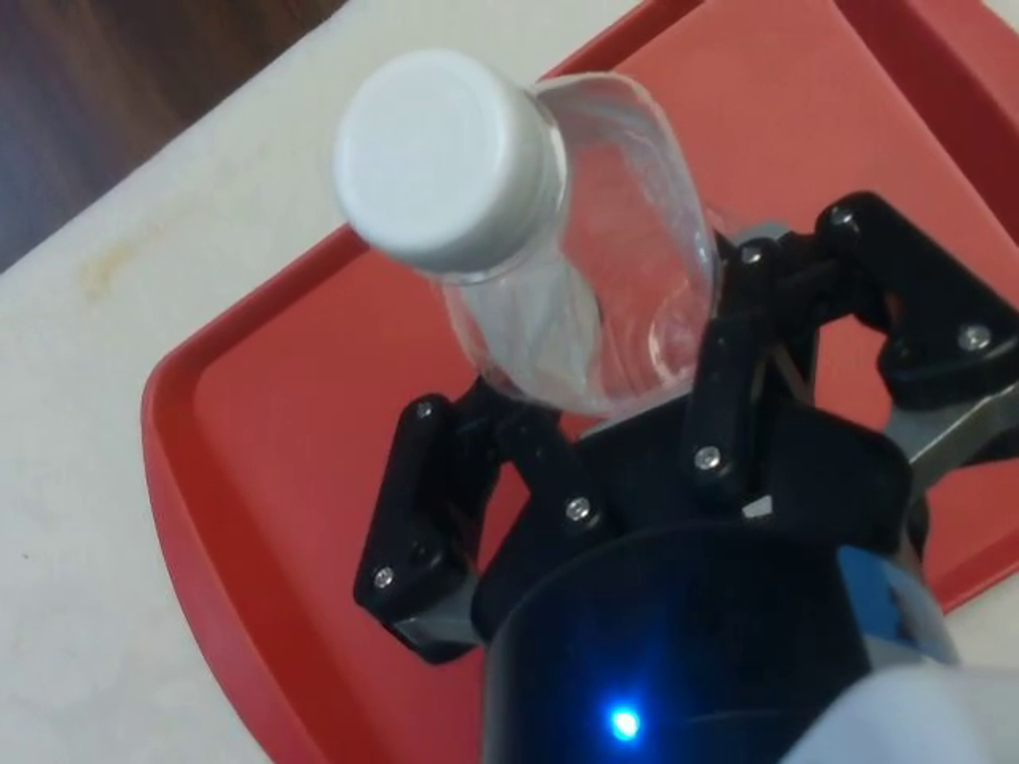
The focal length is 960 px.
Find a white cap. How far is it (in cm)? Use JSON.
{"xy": [448, 163], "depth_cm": 13.8}
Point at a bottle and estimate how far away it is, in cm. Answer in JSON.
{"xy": [480, 199], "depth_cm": 13.8}
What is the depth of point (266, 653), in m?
0.398
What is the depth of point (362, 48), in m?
0.430
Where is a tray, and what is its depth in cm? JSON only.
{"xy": [271, 413], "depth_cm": 43.0}
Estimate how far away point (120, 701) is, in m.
0.441
